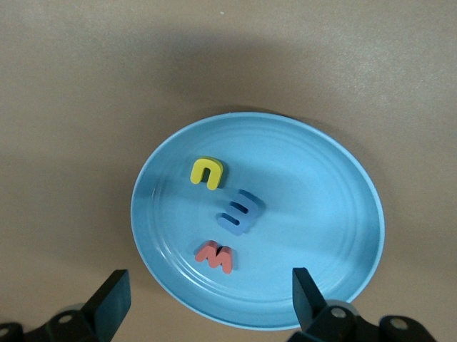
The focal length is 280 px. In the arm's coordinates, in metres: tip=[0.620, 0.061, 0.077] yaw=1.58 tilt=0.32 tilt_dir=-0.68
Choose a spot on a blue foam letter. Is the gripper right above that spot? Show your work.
Blue foam letter: at (242, 212)
Going straight down, the gripper lands at: (233, 215)
Offset right in the picture ≈ 0.008 m
Offset up in the picture ≈ 0.004 m
Picture right, in the arm's axes = (cos(yaw), sin(yaw)) = (cos(1.58), sin(1.58)) = (-0.009, 1.000)
Picture up, in the arm's axes = (-sin(yaw), cos(yaw)) = (-1.000, -0.009)
Move = offset right × picture right + offset up × picture up = 0.008 × (-0.009, 1.000) + 0.004 × (-1.000, -0.009) = (-0.004, 0.008) m
New position = tip + move = (0.620, 0.061) + (-0.004, 0.008) = (0.616, 0.069) m
Length of the move = √((-0.004)² + 0.008²) = 0.009 m
Lined up (within 0.02 m)? 0.009 < 0.02, so yes
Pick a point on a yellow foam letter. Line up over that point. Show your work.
Yellow foam letter: at (208, 164)
Going straight down, the gripper lands at: (233, 215)
Offset right in the picture ≈ -0.020 m
Offset up in the picture ≈ 0.043 m
Picture right, in the arm's axes = (cos(yaw), sin(yaw)) = (cos(1.58), sin(1.58)) = (-0.009, 1.000)
Picture up, in the arm's axes = (-sin(yaw), cos(yaw)) = (-1.000, -0.009)
Move = offset right × picture right + offset up × picture up = -0.020 × (-0.009, 1.000) + 0.043 × (-1.000, -0.009) = (-0.043, -0.020) m
New position = tip + move = (0.620, 0.061) + (-0.043, -0.020) = (0.577, 0.041) m
Length of the move = √((-0.043)² + (-0.020)²) = 0.047 m
Lined up to begin with (within 0.02 m)? 0.047 ≥ 0.02, so no
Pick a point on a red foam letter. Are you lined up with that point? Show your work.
Red foam letter: at (215, 255)
Going straight down, the gripper lands at: (233, 215)
Offset right in the picture ≈ -0.016 m
Offset up in the picture ≈ -0.043 m
Picture right, in the arm's axes = (cos(yaw), sin(yaw)) = (cos(1.58), sin(1.58)) = (-0.009, 1.000)
Picture up, in the arm's axes = (-sin(yaw), cos(yaw)) = (-1.000, -0.009)
Move = offset right × picture right + offset up × picture up = -0.016 × (-0.009, 1.000) + (-0.043) × (-1.000, -0.009) = (0.043, -0.016) m
New position = tip + move = (0.620, 0.061) + (0.043, -0.016) = (0.663, 0.045) m
Length of the move = √(0.043² + (-0.016)²) = 0.046 m
Lined up (within 0.02 m)? 0.046 ≥ 0.02, so no
